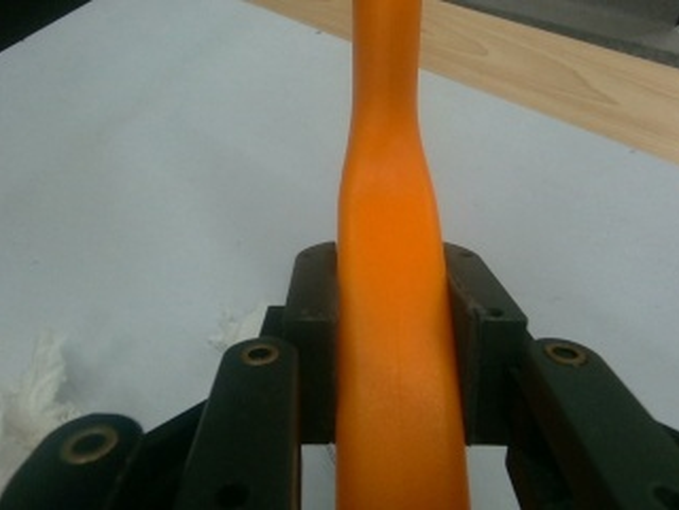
Operator: Quick one: depth of pixel [658, 385]?
a. 9.1 in b. 5.9 in
Robot: b
Operator: Estimate how far from the lens pixel [406, 343] is.
a. 3.2 in b. 0.7 in c. 1.5 in
Robot: a
Operator: Checking: how far is pixel [482, 100] from pixel [380, 232]?
a. 15.0 in b. 6.9 in
Robot: b
